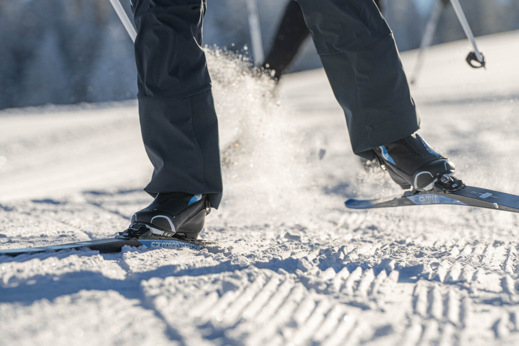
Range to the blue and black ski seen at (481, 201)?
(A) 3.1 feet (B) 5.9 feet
B

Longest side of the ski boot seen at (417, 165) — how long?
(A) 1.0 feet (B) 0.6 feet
A

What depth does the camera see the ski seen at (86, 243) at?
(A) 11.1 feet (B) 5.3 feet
B

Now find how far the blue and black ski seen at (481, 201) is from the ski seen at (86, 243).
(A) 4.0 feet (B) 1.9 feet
A

